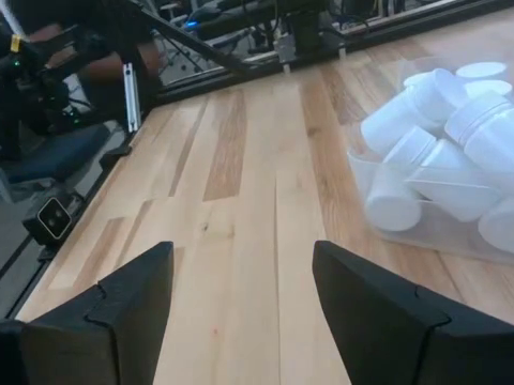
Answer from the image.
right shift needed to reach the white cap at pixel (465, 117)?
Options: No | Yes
Yes
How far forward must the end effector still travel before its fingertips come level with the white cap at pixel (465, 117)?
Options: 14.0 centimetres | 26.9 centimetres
14.0 centimetres
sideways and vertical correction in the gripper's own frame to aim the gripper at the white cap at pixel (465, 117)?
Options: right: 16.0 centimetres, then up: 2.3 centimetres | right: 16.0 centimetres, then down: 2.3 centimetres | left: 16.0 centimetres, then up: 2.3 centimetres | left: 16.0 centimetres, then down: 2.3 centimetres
right: 16.0 centimetres, then up: 2.3 centimetres
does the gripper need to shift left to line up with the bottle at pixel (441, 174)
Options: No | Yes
No
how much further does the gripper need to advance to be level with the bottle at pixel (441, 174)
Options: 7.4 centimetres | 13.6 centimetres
13.6 centimetres
